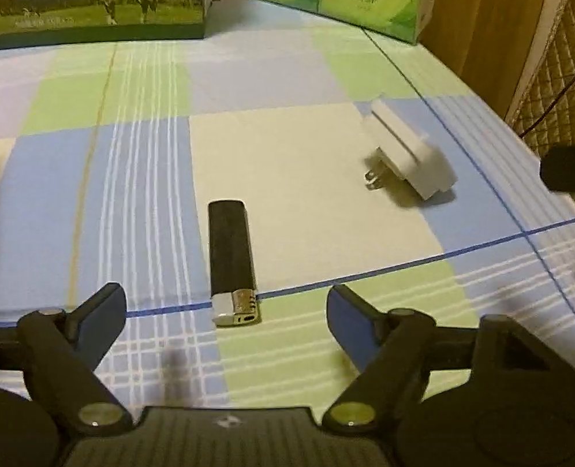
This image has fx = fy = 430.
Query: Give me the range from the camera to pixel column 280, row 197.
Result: About 28.4 centimetres from the camera.
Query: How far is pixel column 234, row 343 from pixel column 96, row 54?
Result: Looks like 35.1 centimetres.
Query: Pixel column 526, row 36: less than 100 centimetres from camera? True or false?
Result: True
